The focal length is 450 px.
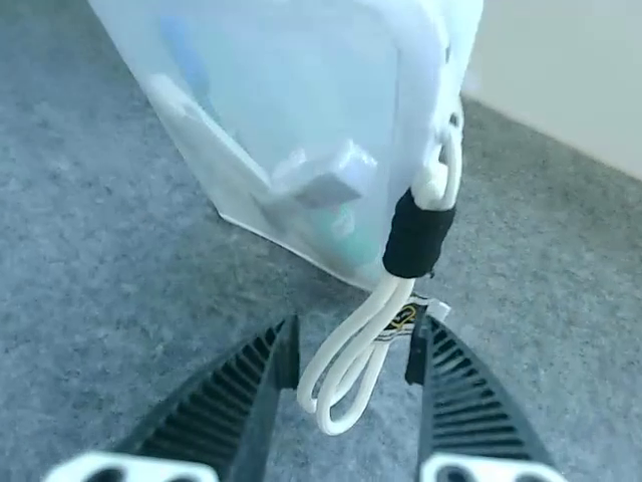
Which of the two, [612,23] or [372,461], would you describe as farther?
[612,23]

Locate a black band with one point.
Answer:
(416, 236)

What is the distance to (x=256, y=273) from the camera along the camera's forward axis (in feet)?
0.890

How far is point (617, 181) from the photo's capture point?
384 mm

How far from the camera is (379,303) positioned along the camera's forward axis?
16.6 centimetres

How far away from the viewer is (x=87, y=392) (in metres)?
0.217

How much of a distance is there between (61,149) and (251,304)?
0.181m

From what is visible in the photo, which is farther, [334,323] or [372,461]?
[334,323]

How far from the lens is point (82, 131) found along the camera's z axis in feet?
1.073

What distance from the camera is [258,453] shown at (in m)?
0.097

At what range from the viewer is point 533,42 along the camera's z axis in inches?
14.85

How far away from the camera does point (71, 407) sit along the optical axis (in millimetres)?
211

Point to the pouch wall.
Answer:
(302, 111)

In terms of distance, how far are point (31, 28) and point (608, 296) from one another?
1.683 feet

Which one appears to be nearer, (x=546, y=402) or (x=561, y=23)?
(x=546, y=402)

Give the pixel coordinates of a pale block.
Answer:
(326, 176)

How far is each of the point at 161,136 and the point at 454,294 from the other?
0.237 meters

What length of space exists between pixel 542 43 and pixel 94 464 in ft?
1.374

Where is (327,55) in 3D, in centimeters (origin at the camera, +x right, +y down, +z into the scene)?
(-0.1, -5.2, 12.6)

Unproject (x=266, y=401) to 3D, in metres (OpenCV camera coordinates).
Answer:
(-0.015, 0.037, 0.104)
